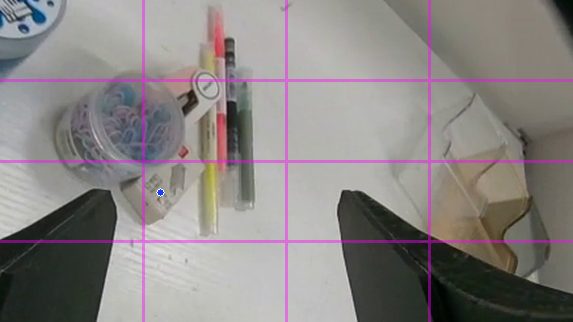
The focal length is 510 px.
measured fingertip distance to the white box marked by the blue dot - 188 mm.
